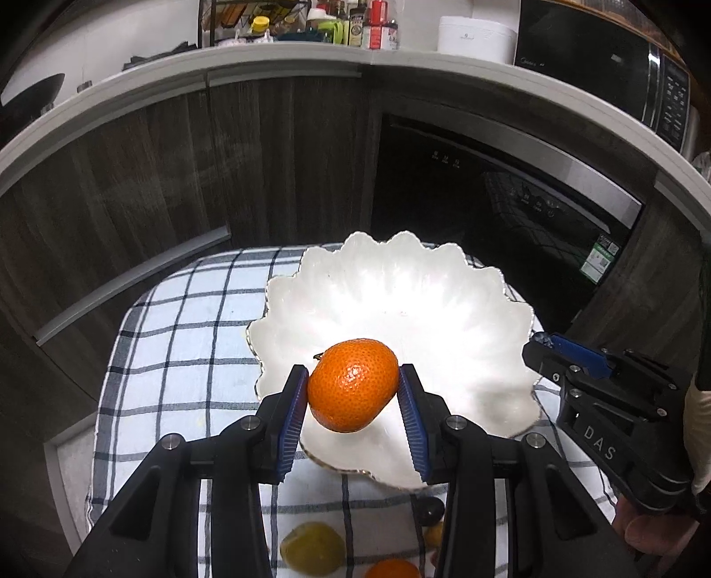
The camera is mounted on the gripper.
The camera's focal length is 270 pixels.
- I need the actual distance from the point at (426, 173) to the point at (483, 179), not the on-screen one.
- It's about 14.6 centimeters.
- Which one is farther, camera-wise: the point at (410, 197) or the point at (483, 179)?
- The point at (410, 197) is the farther one.
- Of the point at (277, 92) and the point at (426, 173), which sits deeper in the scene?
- The point at (426, 173) sits farther back.
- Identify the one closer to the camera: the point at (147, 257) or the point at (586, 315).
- That's the point at (586, 315).
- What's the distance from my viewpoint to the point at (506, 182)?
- Roughly 41.4 centimeters.
